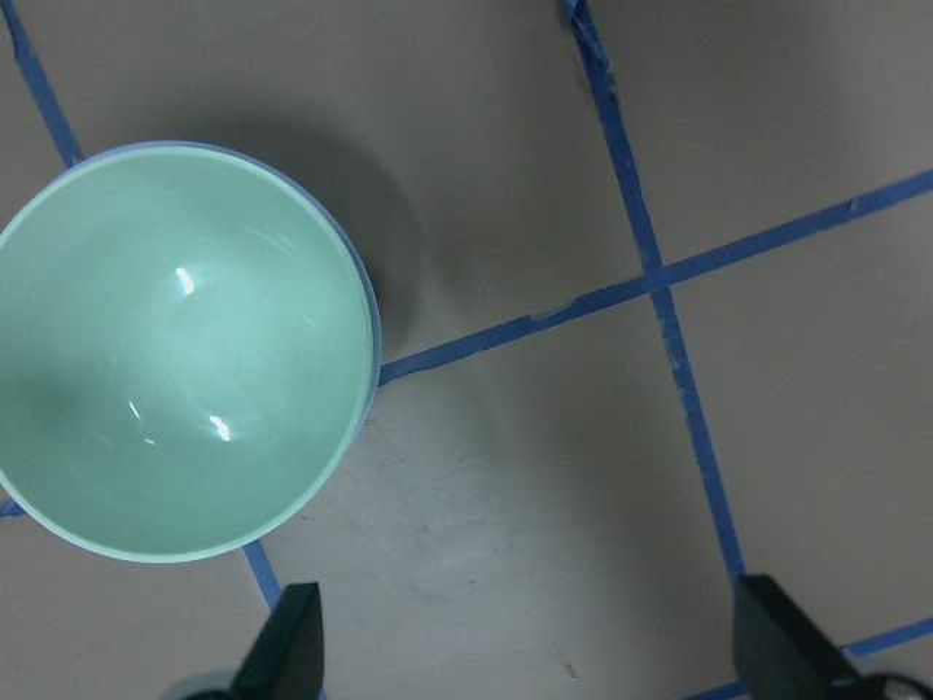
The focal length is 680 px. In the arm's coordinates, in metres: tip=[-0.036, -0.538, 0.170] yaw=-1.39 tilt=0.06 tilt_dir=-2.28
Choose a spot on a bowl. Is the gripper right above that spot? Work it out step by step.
Bowl: pixel (190, 317)
Going straight down, the gripper lands at: (483, 407)
Gap right in the image ≈ -0.138 m
Gap up in the image ≈ 0.051 m
Image right, in the arm's axes = (cos(yaw), sin(yaw)) = (cos(-1.39), sin(-1.39)) = (0.180, -0.984)
Image up, in the arm's axes = (-sin(yaw), cos(yaw)) = (0.984, 0.180)
Move = gap right × image right + gap up × image up = -0.138 × (0.180, -0.984) + 0.051 × (0.984, 0.180) = (0.025, 0.145) m
Goal = tip + move = (-0.036, -0.538) + (0.025, 0.145) = (-0.011, -0.393) m
Length of the move = √(0.025² + 0.145²) = 0.147 m
Lined up (within 0.02 m)? 0.147 ≥ 0.02, so no
